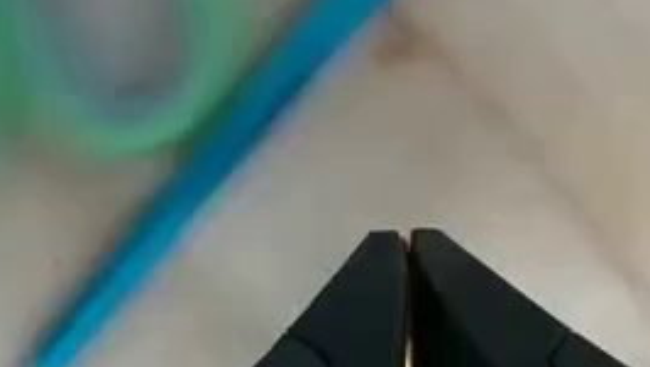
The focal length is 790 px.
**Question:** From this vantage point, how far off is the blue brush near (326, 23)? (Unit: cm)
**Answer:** 11.1

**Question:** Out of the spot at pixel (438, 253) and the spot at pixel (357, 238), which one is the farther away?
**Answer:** spot at pixel (357, 238)

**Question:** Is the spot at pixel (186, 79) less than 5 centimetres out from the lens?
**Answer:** no

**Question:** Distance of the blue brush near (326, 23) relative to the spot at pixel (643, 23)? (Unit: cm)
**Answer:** 4.7

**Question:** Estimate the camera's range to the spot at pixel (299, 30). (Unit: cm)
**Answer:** 11.2

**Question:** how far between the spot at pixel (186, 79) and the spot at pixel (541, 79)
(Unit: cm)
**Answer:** 5.2

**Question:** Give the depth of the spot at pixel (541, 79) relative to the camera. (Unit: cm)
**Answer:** 11.7

